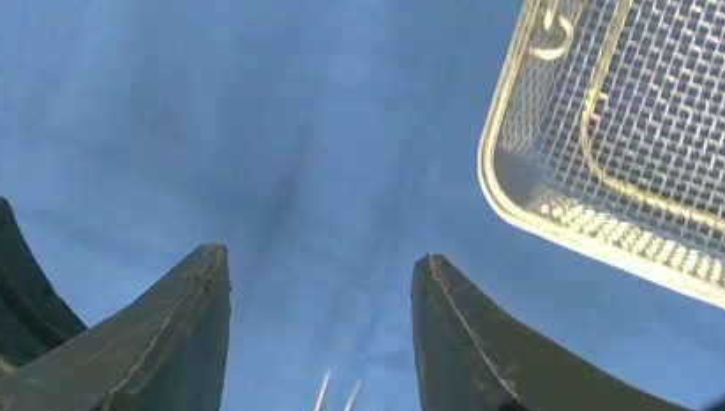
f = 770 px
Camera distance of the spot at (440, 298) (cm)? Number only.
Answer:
11.4
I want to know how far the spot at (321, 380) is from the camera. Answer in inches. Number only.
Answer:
16.7
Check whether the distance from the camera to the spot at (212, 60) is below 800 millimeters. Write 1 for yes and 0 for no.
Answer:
1
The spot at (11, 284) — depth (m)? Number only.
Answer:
0.257
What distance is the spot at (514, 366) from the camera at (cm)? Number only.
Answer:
8.9
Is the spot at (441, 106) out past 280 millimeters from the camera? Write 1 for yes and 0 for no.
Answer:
1
